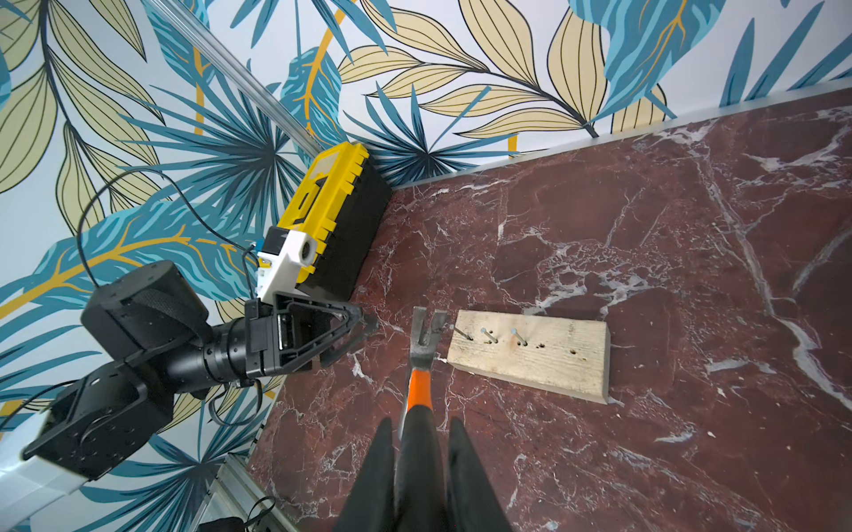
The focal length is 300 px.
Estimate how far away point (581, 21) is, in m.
0.432
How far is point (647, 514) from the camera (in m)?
0.289
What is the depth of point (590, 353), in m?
0.346
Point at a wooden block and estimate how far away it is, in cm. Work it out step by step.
Location: (566, 366)
Endpoints: (459, 329), (608, 364)
Span in pixels = √((608 - 459)² + (364 - 329)²) = 153 px
Real span ≈ 19.4 cm
Depth = focal length × real span / span in pixels = 300 × 19.4 / 153 = 38.0 cm
